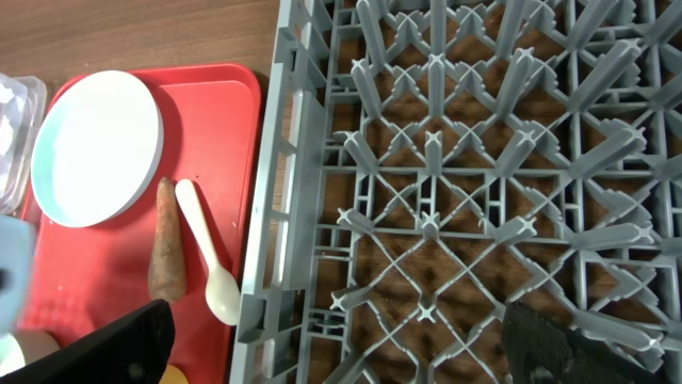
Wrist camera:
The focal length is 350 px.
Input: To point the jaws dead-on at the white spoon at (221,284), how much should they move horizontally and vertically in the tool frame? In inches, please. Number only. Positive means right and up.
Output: (-4.2, -5.3)
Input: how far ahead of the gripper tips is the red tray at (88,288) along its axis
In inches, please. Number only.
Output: 8.7
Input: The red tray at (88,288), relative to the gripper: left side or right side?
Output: left
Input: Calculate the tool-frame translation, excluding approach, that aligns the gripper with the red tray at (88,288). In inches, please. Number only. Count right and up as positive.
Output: (-10.7, -7.1)
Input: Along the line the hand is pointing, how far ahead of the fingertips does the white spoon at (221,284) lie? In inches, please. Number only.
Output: 6.9
